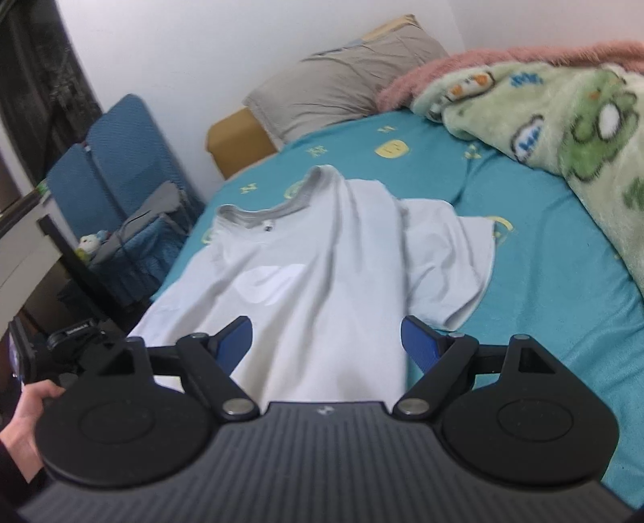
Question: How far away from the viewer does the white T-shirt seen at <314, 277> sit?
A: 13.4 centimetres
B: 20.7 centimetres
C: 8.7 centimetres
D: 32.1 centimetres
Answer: D

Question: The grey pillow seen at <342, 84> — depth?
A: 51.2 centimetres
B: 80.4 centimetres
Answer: B

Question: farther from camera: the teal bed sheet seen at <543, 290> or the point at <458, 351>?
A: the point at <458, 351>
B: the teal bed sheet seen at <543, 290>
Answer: B

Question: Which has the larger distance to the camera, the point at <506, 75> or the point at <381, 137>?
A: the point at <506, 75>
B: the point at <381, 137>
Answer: B

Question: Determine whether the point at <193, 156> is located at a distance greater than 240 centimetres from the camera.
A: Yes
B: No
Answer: B

